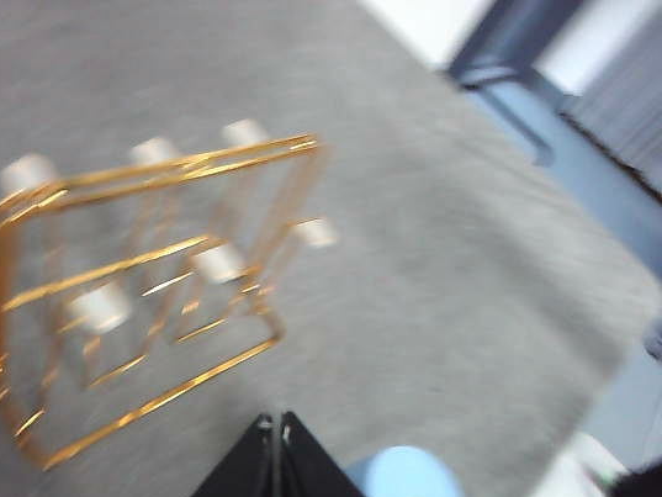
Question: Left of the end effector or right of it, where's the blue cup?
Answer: Right

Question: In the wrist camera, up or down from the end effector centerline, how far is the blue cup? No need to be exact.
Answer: 134 mm down

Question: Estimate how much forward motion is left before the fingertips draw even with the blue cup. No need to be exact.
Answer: 139 mm

